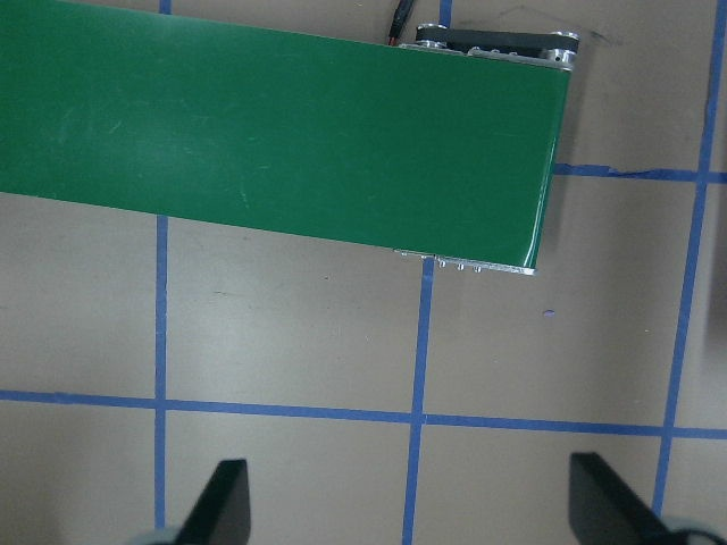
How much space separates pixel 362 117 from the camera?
399 millimetres

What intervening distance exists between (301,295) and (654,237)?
32.9 centimetres

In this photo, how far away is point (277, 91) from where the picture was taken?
1.306 feet

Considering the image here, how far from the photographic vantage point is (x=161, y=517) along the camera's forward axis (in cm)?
51.9

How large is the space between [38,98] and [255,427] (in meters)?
0.336

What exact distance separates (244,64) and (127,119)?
100 mm

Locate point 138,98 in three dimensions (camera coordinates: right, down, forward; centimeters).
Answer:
(-17.8, -13.1, 40.1)

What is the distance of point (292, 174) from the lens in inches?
15.91

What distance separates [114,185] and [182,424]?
9.32 inches

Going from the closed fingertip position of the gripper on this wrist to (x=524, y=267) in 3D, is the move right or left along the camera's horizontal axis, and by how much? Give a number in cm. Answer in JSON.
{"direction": "right", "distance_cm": 10.9}

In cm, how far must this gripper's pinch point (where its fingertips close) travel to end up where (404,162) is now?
28.1

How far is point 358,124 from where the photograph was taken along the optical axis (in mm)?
399

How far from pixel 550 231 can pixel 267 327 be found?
0.906ft

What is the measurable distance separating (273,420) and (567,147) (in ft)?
1.223

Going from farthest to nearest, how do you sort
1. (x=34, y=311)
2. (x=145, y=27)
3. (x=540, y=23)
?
1. (x=34, y=311)
2. (x=540, y=23)
3. (x=145, y=27)

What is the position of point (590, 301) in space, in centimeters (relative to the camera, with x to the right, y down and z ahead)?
(20.4, 3.0, 48.7)

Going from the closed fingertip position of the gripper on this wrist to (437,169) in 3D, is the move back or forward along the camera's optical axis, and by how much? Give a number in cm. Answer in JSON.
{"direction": "forward", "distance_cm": 24.2}

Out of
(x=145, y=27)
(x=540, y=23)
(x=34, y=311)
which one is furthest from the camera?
(x=34, y=311)

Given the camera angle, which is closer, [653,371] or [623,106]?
[623,106]

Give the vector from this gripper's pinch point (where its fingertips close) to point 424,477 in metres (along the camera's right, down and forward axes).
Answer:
(0.042, 0.143, 0.351)

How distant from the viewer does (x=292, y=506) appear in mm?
516

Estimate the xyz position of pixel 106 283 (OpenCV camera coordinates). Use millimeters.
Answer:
(-246, 13, 488)

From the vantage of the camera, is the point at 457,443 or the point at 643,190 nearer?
the point at 643,190

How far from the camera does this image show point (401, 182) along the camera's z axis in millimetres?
403

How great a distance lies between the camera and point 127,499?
51.7 centimetres

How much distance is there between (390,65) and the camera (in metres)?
0.394

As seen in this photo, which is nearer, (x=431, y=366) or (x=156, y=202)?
(x=156, y=202)
